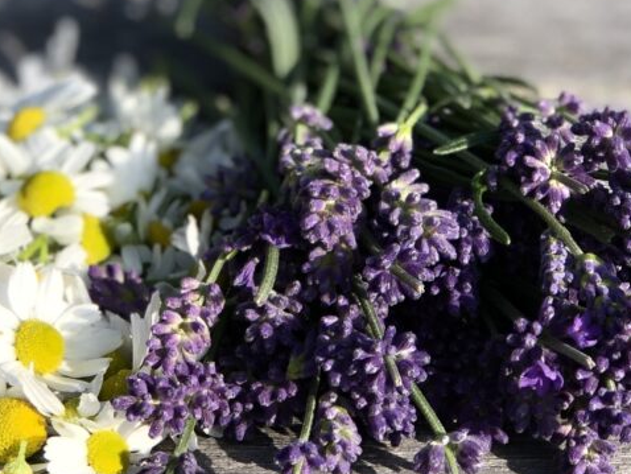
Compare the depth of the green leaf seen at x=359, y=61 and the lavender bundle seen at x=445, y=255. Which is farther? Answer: green leaf
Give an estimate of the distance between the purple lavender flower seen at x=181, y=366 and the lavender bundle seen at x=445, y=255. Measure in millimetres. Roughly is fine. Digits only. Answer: 56
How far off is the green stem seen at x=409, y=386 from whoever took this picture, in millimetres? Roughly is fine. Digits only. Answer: 347
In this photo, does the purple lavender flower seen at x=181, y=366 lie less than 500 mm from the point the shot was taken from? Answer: Yes
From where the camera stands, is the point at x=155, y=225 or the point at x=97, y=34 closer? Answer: point at x=155, y=225
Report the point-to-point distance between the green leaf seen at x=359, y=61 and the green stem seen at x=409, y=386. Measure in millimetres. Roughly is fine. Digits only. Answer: 101
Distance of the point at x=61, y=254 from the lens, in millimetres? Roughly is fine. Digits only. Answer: 394
